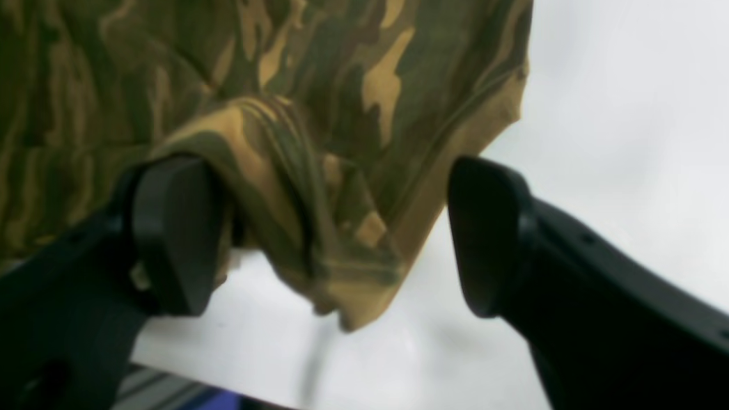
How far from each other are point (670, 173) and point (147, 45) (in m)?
0.25

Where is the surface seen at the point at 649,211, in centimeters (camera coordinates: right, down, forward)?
(12.3, 0.3, 17.4)

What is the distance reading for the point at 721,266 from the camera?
0.552 feet

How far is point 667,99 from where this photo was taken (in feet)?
0.57

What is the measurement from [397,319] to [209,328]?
0.358 ft

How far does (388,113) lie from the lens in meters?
0.16

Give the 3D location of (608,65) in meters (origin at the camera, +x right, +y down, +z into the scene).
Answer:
(0.108, -0.062, 0.178)

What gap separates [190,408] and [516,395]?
0.34 meters

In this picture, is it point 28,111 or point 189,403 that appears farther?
point 189,403

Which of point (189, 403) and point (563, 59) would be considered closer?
point (563, 59)

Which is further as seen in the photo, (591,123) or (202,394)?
(202,394)

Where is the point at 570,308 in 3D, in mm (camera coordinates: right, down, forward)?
(34, 17, 67)

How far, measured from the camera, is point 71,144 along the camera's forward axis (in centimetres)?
19.0

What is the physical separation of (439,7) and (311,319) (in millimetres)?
160

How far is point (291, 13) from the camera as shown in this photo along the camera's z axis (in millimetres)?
169

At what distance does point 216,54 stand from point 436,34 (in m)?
0.10

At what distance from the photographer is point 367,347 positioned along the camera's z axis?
197 mm

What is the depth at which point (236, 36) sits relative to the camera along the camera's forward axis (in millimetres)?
175

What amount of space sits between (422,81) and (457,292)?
0.328 ft

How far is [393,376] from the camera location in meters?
0.19

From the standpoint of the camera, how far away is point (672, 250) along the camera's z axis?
17.2 centimetres
